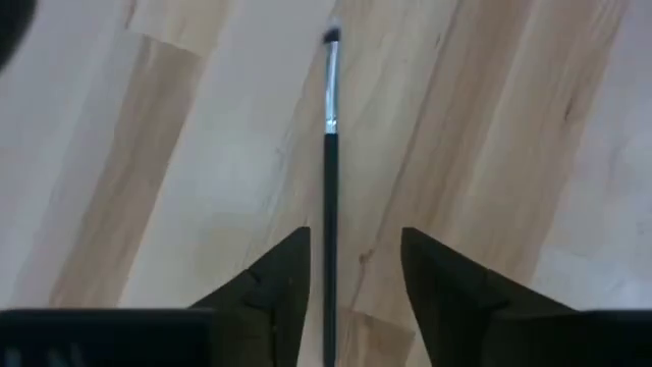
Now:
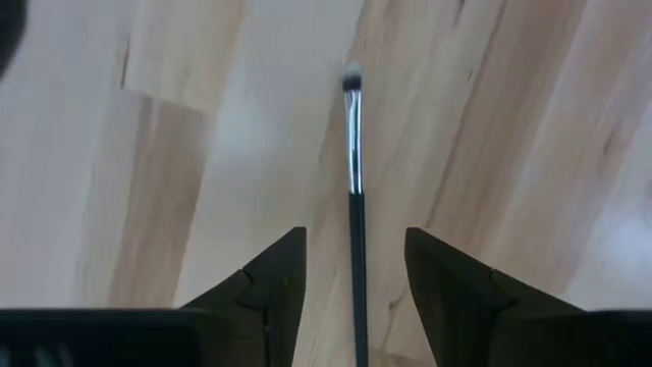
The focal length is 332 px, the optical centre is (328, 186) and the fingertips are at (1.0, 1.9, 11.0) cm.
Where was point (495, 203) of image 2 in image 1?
[462, 166]
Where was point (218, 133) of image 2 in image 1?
[208, 73]
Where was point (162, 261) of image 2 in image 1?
[136, 198]
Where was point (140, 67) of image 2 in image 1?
[143, 16]
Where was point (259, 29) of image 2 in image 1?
out of view
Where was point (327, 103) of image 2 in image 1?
[309, 55]
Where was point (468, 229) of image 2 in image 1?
[436, 190]
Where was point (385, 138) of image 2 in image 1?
[359, 90]
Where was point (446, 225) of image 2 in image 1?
[416, 185]
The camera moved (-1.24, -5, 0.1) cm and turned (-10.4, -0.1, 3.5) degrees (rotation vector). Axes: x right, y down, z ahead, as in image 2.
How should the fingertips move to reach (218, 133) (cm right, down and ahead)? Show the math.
In image 1: (208, 73)
Lens distortion: small
Corrected for the turn = (208, 73) rotated by (10.4, 0.1, -3.5) degrees = (190, 9)
Parallax in y = 9 − 133 = -124 px
Pixels from centre = 9 − 186 = -177 px
Depth = (focal length × move down − pixels from centre × move ahead) / parallax = (332 × (-5) − (-177) × 0.1) / (-124) = (-1660 − (-17.7)) / (-124) = -1642.3 / (-124) = 13.2 cm
Right of the camera = (x − centre x) × depth / focal length = (218 − 328) × 13.2 / 332 = -4.4 cm
Down from the camera = (y − centre y) × depth / focal length = (133 − 186) × 13.2 / 332 = -2.1 cm
Offset = (right, down, depth) − fingertips = (-4.4, -2.1, 13.2) − (1.0, 1.9, 11.0) = (-5.4, -4.0, 2.2) cm
Is that point where the fingertips would close? no
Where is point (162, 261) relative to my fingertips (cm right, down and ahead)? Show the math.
In image 1: (136, 198)
Lens distortion: small
Corrected for the turn = (136, 198) rotated by (10.4, 0.1, -3.5) degrees = (135, 149)
Parallax in y = 149 − 261 = -112 px
Pixels from centre = 149 − 186 = -37 px
Depth = (focal length × move down − pixels from centre × move ahead) / parallax = (332 × (-5) − (-37) × 0.1) / (-112) = (-1660 − (-3.7)) / (-112) = -1656.3 / (-112) = 14.8 cm
Right of the camera = (x − centre x) × depth / focal length = (162 − 328) × 14.8 / 332 = -7.4 cm
Down from the camera = (y − centre y) × depth / focal length = (261 − 186) × 14.8 / 332 = 3.3 cm
Offset = (right, down, depth) − fingertips = (-7.4, 3.3, 14.8) − (1.0, 1.9, 11.0) = (-8.4, 1.4, 3.8) cm
Is that point where the fingertips would close? no
